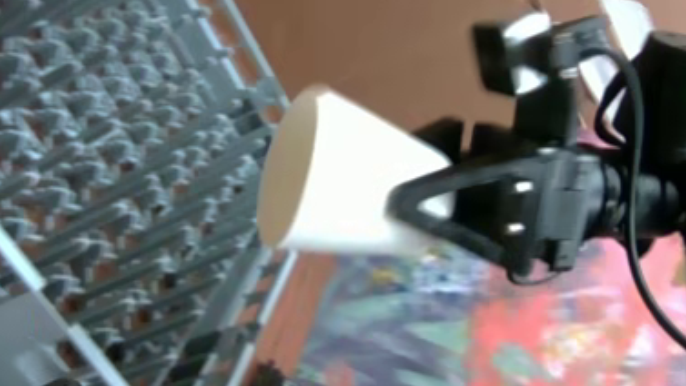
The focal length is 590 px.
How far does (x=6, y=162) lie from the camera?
1.564 ft

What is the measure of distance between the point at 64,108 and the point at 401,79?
518 mm

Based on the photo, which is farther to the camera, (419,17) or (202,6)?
(419,17)

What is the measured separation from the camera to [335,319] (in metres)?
1.155

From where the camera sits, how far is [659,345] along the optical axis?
1.051 m

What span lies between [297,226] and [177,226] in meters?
0.368

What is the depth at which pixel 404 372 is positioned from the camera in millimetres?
1179

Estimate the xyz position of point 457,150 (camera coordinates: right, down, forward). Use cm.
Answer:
(7.0, -2.6, 35.6)

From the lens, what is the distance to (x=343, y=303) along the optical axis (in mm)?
1134

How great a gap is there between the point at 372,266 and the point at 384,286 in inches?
1.90

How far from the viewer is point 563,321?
1.066 m

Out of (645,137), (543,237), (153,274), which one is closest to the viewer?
(543,237)

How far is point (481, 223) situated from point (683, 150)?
139 mm

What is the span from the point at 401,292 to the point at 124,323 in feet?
2.154

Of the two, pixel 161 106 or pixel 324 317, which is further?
pixel 324 317

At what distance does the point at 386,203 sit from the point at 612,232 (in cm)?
14.8

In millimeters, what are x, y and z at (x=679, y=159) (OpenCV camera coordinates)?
(199, -20, 338)

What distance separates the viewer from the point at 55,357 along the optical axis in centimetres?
37.0

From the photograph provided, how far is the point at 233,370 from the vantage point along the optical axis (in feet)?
1.614

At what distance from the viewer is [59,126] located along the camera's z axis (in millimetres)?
533

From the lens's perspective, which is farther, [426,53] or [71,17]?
[426,53]

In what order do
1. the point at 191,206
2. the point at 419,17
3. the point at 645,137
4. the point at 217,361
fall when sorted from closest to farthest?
the point at 645,137, the point at 217,361, the point at 191,206, the point at 419,17

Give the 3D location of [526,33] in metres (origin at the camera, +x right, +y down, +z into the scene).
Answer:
(0.096, -0.083, 0.305)
